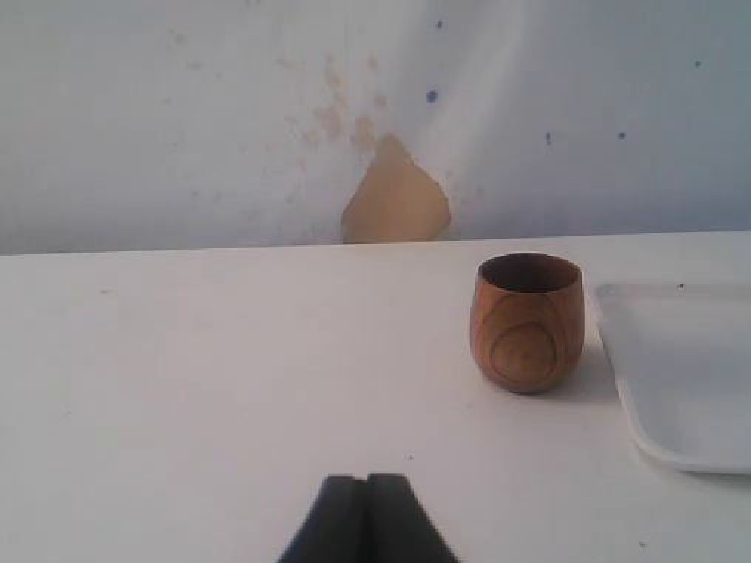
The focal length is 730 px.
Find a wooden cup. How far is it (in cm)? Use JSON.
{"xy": [528, 319], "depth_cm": 38.8}
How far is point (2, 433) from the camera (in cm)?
40.5
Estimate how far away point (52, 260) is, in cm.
64.5
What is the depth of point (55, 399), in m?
0.433
